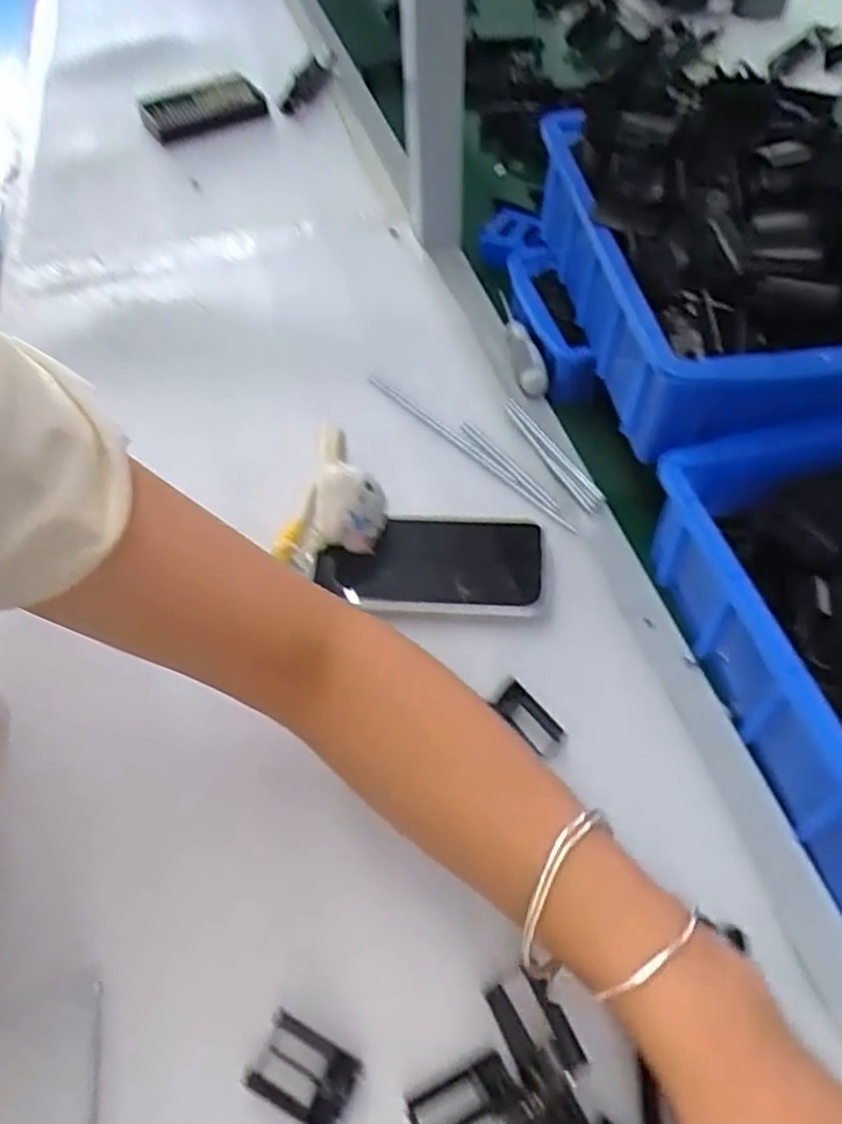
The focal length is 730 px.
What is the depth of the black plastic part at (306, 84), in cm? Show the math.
Edge pixels: (331, 53), (282, 114)
Actual span across the view: about 9.3 cm
Apparent span = sqrt((331 - 282)^2 + (114 - 53)^2) = 78 px
Distance = focal length * actual span / apparent span = 730 * 9.3 / 78 = 87.0 cm
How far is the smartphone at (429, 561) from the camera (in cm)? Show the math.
Edge pixels: (315, 562), (544, 571)
Actual span across the view: about 14.6 cm
Apparent span = sqrt((544 - 315)^2 + (571 - 562)^2) = 229 px
Distance = focal length * actual span / apparent span = 730 * 14.6 / 229 = 46.5 cm
